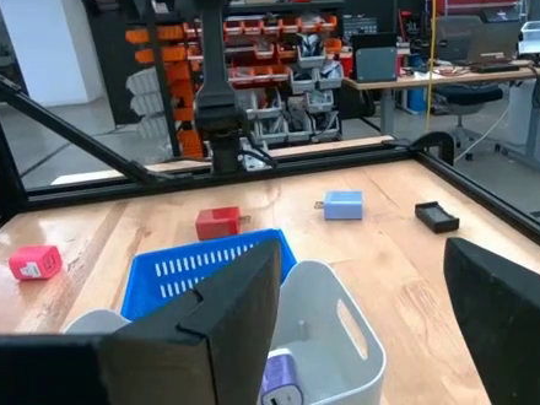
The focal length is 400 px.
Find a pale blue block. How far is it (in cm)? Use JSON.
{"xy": [341, 200], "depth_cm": 55.7}
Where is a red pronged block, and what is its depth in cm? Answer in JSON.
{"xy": [36, 262], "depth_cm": 44.9}
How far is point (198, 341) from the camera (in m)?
0.056
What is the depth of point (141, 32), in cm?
230.9
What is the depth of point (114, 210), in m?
0.636
